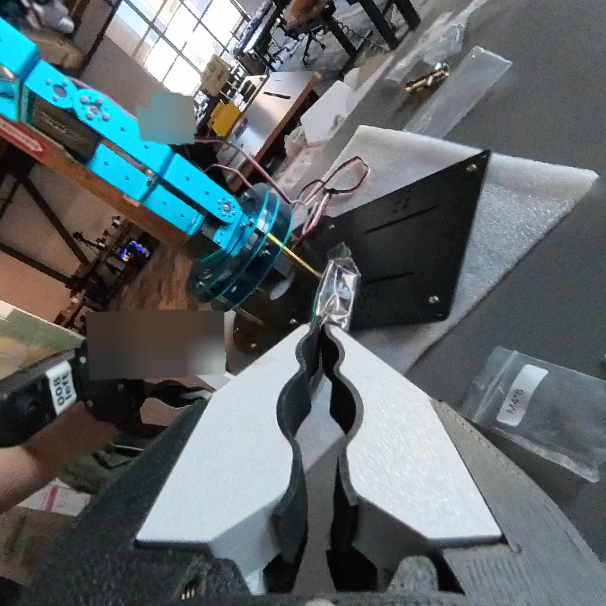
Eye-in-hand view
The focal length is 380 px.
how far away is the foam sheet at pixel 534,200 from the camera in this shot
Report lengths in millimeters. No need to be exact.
217 millimeters
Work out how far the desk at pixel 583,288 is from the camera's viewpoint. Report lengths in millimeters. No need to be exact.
170 millimeters
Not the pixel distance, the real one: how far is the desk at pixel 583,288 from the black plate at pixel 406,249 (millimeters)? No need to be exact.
118 millimeters
